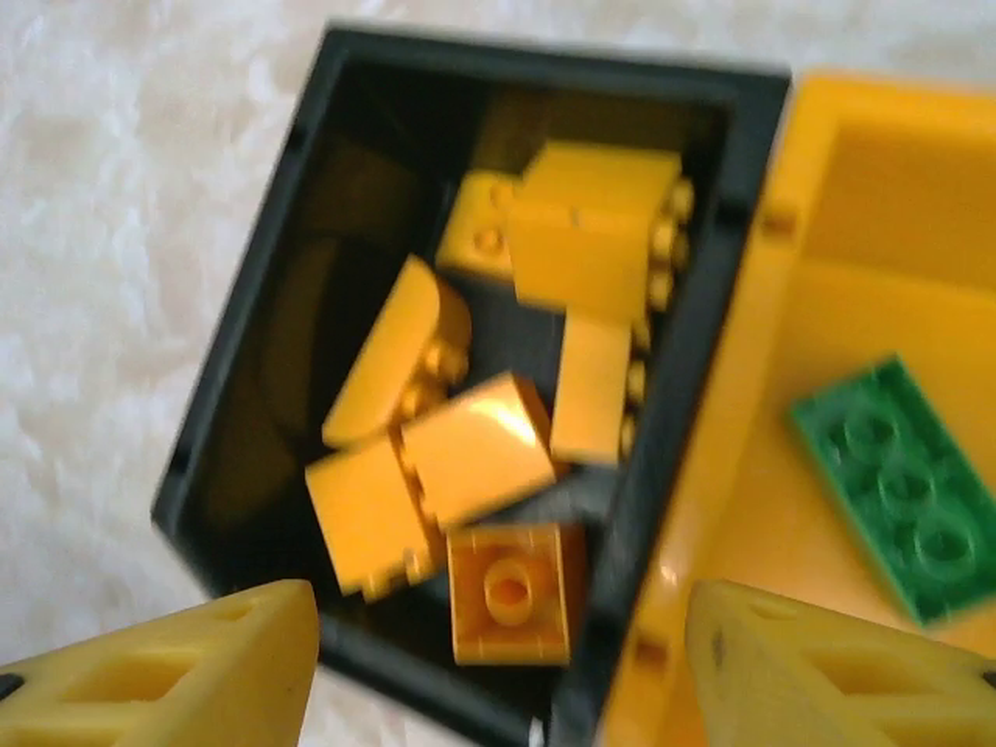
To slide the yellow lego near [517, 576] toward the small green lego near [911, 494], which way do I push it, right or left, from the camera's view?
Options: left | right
right
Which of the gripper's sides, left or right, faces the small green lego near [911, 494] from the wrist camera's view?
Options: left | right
right
